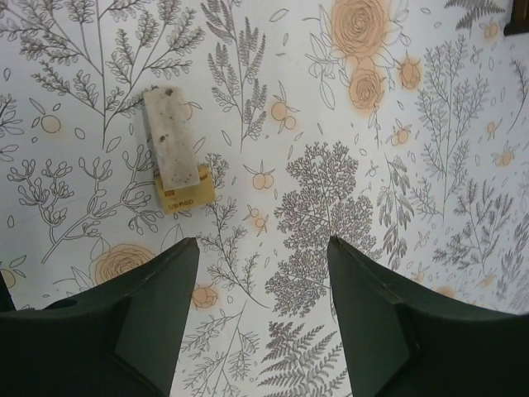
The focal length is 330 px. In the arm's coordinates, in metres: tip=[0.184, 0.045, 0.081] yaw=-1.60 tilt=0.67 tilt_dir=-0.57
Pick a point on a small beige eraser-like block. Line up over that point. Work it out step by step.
Small beige eraser-like block: pixel (164, 102)
Where the gripper would land: (221, 198)
Error right in the image: about -0.033 m
Error up in the image: about 0.061 m
Image right, in the arm's axes = (cos(yaw), sin(yaw)) = (cos(-1.60), sin(-1.60)) = (-0.029, -1.000)
Image up, in the arm's axes = (-sin(yaw), cos(yaw)) = (1.000, -0.029)
Move = error right * image right + error up * image up = -0.033 * (-0.029, -1.000) + 0.061 * (1.000, -0.029) = (0.062, 0.031) m
Goal = tip + move = (0.184, 0.045) + (0.062, 0.031) = (0.246, 0.076) m
Distance to move = sqrt(0.062^2 + 0.031^2) = 0.069 m
Lined up already (within 0.02 m)? 0.069 >= 0.02, so no
